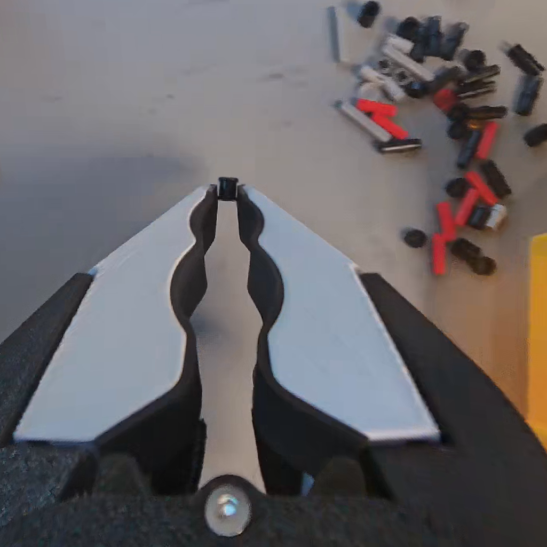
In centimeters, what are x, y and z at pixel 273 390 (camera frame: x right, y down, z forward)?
(0.0, 1.9, 7.3)

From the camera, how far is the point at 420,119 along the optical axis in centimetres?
18.2

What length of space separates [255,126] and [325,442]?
0.14 metres

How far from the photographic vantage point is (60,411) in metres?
0.07

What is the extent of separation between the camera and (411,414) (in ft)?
0.23

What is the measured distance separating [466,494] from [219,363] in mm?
123

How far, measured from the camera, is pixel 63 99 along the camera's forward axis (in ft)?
0.55

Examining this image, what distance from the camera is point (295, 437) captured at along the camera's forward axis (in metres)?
0.07

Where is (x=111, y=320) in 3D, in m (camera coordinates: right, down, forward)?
(-0.032, 0.009, 0.082)

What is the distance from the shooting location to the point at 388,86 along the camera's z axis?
0.18 meters

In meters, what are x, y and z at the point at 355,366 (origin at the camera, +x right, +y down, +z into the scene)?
(0.014, 0.016, 0.078)

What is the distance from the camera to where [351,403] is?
2.84 inches

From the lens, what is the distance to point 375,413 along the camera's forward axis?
71 millimetres

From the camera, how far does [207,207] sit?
11.9cm
